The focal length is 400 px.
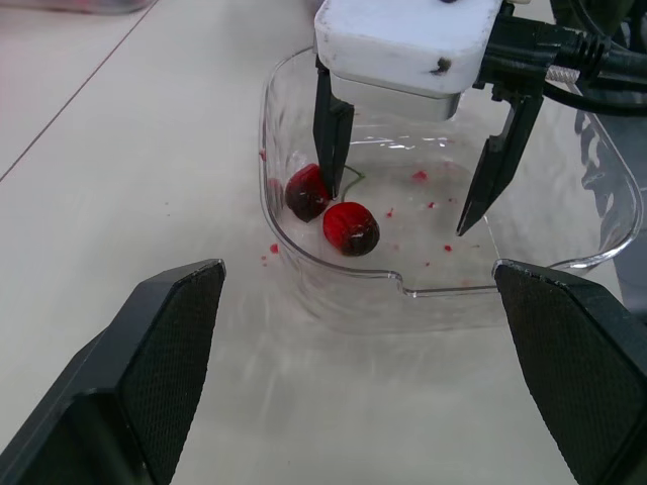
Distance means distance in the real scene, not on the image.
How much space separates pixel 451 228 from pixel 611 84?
0.390 feet

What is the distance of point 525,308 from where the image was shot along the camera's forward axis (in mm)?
88

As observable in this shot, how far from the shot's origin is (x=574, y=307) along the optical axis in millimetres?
70

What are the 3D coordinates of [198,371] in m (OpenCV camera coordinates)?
(-0.025, 0.026, 0.080)

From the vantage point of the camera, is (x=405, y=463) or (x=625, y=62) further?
(x=405, y=463)

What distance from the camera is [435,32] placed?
0.326ft

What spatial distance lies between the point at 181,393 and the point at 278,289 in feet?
0.49

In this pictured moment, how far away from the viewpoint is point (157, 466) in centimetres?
6.4

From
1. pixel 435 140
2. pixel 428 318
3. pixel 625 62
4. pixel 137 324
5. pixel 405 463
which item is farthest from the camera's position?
pixel 435 140

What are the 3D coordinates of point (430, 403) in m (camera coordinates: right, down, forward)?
(0.050, 0.076, 0.188)

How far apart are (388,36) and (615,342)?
0.08 metres

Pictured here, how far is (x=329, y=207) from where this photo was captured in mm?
251

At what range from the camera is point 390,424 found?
0.599 ft

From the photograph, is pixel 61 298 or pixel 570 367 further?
pixel 61 298

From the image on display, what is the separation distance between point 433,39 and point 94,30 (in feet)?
1.31

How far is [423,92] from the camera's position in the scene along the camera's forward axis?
107mm

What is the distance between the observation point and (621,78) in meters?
0.14
